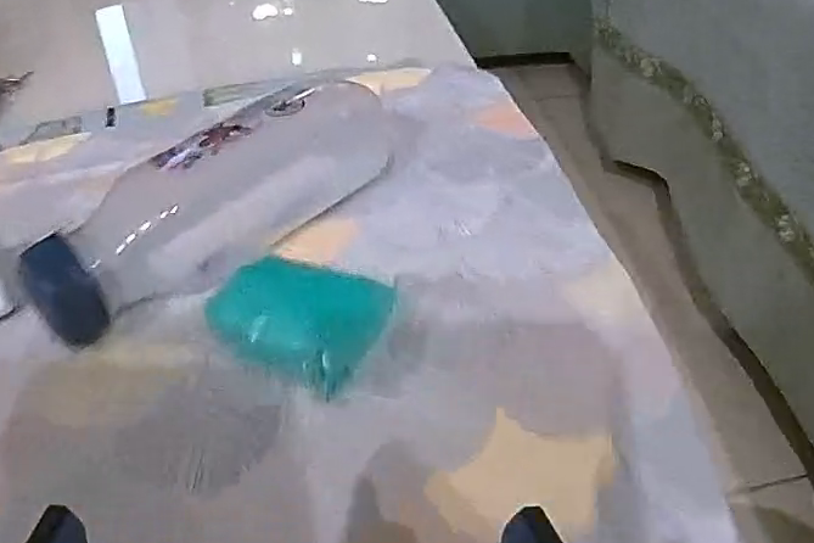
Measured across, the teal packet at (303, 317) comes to 5.2 centimetres.
